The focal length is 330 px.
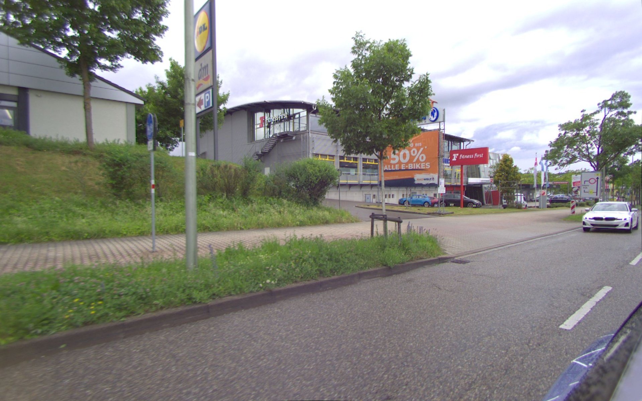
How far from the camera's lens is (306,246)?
22.8ft

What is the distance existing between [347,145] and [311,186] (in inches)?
348

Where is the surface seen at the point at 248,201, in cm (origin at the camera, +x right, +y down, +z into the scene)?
(-316, 19, 1550)

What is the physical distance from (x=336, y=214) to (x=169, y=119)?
15.5m

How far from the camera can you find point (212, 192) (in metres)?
14.3

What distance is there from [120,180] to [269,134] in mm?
26845

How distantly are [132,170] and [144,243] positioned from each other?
513 centimetres

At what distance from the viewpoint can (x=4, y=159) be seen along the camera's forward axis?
1206cm

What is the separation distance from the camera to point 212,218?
11.5m

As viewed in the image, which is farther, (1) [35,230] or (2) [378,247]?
(1) [35,230]

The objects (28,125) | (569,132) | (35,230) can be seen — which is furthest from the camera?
(569,132)

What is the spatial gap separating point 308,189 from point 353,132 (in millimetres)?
10461

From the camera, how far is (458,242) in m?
10.9

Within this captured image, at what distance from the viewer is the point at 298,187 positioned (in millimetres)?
16713

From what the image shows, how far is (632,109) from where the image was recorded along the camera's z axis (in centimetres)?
2522

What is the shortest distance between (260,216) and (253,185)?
174 inches

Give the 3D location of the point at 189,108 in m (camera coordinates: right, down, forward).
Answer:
(-2.04, -1.36, 5.31)

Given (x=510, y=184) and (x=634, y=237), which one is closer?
(x=634, y=237)

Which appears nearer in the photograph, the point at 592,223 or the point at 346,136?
the point at 346,136

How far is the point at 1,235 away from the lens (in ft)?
26.7

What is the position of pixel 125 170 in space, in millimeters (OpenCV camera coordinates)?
(-6987, -931, 12151)

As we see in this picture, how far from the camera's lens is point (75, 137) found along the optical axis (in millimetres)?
19142

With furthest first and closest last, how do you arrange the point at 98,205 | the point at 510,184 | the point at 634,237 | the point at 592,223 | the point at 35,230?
1. the point at 510,184
2. the point at 592,223
3. the point at 634,237
4. the point at 98,205
5. the point at 35,230
